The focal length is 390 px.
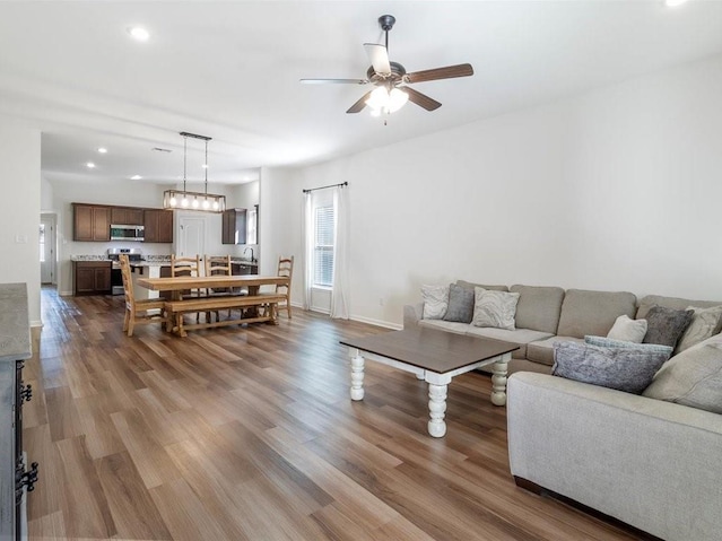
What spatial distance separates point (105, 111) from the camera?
14.6 feet

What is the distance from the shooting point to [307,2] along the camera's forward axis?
245cm

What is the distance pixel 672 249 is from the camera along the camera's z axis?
3.36m

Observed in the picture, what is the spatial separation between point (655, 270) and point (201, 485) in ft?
12.7

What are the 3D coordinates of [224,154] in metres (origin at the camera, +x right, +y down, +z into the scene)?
(-2.27, -1.93, 6.46)

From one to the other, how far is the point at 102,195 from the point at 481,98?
919cm

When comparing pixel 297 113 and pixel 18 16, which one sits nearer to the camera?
pixel 18 16

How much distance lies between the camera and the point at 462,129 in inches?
191

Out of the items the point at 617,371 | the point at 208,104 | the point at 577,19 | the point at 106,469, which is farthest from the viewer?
the point at 208,104

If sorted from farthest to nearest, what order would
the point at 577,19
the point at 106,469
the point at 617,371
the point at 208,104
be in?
the point at 208,104 > the point at 577,19 > the point at 106,469 > the point at 617,371

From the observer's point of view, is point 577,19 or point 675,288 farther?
point 675,288

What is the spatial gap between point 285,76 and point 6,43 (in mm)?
2116

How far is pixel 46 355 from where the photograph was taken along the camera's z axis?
4105mm

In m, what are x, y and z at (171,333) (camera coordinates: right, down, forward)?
(-2.56, 0.85, 5.24)

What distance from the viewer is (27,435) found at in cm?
239

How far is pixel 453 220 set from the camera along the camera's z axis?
502 centimetres

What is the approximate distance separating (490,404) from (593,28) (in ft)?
9.24

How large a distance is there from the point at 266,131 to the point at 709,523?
5.30m

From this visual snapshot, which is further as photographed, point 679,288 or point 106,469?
point 679,288

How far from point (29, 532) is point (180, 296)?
12.9 ft

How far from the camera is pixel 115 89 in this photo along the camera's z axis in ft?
12.6

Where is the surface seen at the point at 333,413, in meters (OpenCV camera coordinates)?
(-0.20, 1.03, 2.81)

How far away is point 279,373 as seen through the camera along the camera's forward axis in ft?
12.1
